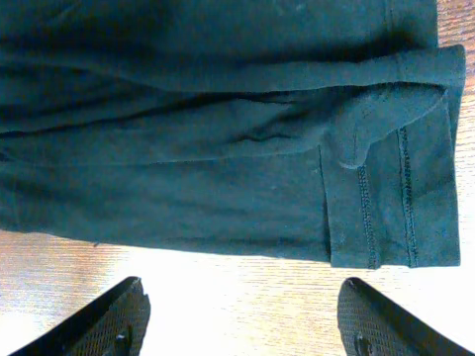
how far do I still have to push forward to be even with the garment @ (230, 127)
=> about 4.7 in
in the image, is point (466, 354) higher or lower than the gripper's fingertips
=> lower
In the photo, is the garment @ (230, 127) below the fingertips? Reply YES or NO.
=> NO
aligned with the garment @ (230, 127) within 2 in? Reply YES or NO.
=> YES
